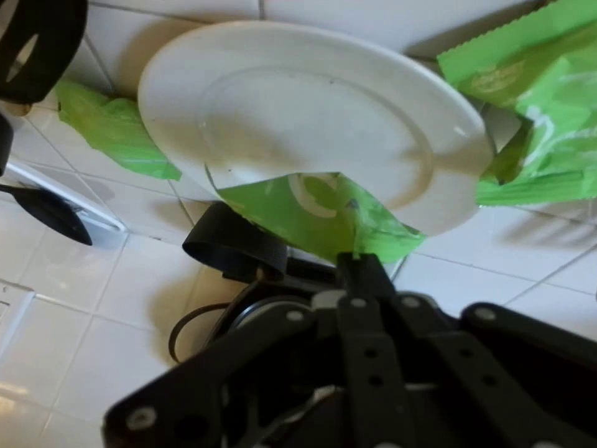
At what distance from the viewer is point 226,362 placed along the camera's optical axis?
10.1cm

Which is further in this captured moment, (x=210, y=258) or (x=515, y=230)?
(x=210, y=258)

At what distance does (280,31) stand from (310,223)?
0.303 ft

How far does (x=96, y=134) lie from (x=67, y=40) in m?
0.110

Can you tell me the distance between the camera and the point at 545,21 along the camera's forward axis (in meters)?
0.172

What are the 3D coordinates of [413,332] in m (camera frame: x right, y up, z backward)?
(0.028, -0.027, -0.113)

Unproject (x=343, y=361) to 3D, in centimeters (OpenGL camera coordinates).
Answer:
(0.9, -2.9, -9.6)

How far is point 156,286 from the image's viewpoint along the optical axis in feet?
1.867

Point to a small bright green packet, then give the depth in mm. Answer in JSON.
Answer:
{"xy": [306, 214], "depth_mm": 179}

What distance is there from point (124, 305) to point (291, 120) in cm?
39.4

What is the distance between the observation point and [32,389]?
1.702 feet

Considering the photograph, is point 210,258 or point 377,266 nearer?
point 377,266

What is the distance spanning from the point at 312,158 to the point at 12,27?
7.04 inches

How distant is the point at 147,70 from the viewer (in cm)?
25.1

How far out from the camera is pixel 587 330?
471mm

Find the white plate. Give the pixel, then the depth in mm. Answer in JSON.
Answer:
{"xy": [280, 88], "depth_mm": 248}

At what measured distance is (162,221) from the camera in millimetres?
530

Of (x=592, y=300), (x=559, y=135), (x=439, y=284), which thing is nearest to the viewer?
(x=559, y=135)

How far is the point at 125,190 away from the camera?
0.469 m
